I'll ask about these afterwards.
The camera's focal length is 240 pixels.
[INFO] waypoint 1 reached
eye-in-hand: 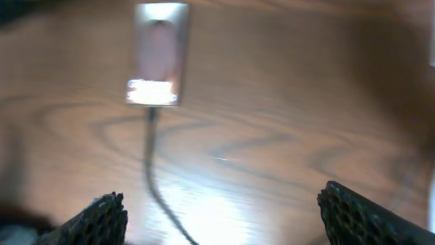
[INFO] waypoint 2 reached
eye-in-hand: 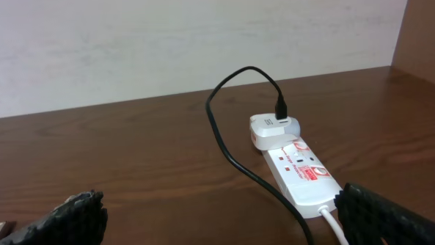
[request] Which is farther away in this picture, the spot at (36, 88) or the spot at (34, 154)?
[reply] the spot at (36, 88)
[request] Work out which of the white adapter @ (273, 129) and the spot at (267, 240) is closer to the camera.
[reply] the spot at (267, 240)
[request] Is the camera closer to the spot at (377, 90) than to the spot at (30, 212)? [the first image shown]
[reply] yep
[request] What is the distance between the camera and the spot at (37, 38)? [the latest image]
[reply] 50.8 cm
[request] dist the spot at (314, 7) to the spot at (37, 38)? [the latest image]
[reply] 62.8 cm
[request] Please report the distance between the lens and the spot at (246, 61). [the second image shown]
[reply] 59.5 cm
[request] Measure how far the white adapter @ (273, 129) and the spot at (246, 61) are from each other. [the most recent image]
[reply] 30.1 cm
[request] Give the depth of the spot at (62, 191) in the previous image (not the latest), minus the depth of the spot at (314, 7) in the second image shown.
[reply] -18.2 cm
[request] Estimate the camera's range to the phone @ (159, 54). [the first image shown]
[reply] 36.1 cm
